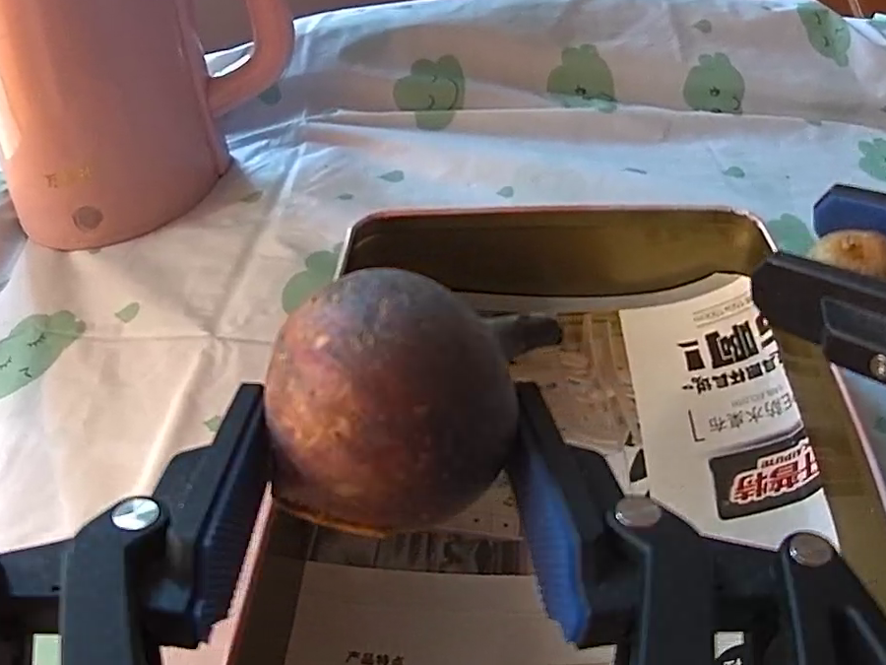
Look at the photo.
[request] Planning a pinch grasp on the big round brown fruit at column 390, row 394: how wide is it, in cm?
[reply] Best guess: 4.5 centimetres.
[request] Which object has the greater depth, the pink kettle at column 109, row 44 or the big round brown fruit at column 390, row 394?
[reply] Probably the pink kettle.
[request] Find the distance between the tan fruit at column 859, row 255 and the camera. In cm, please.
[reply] Around 10.2 centimetres.
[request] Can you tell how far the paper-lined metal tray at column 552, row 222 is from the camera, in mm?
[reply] Its depth is about 208 millimetres.
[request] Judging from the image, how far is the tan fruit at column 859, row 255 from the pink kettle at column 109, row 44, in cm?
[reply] Close to 31.2 centimetres.
